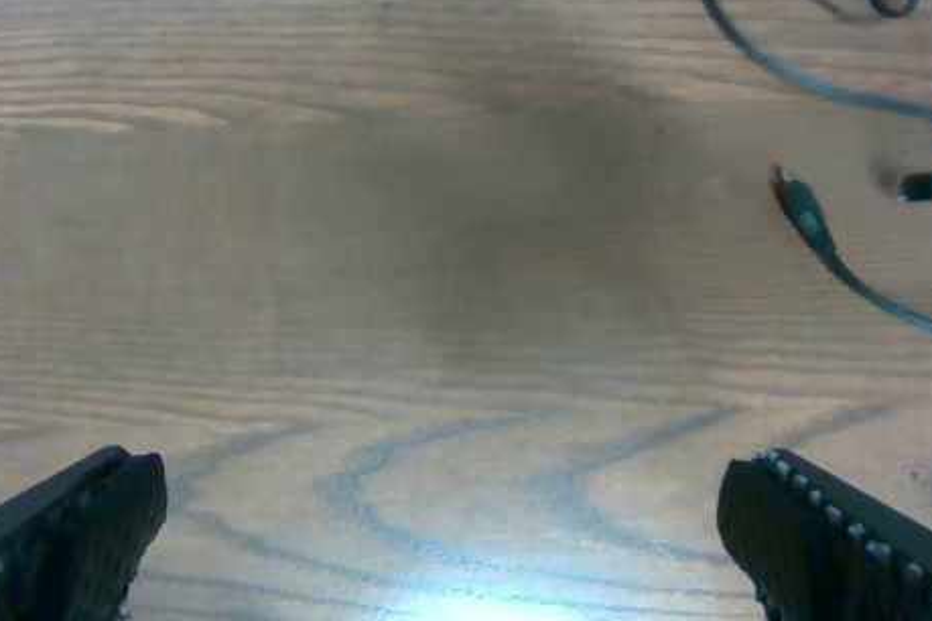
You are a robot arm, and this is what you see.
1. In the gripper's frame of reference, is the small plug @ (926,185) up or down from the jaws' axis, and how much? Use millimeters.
down 53
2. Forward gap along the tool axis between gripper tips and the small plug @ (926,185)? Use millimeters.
276
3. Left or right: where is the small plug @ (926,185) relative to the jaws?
right
